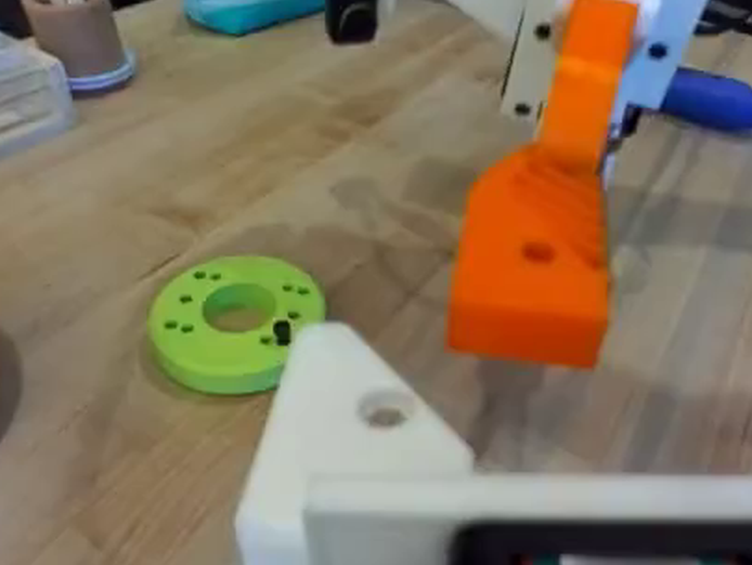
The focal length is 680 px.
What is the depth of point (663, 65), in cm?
27.2
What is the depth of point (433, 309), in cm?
40.1
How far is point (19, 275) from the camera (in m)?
0.38
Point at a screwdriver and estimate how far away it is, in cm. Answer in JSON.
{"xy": [715, 101], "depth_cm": 61.3}
